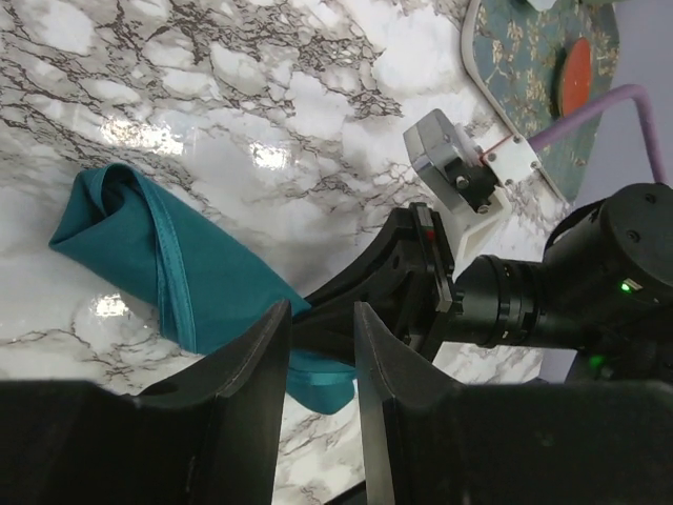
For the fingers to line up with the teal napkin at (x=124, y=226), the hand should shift 10.0cm to the left.
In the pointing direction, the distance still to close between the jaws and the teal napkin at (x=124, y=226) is 6.1cm.
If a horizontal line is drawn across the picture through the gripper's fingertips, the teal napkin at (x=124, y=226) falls above it.
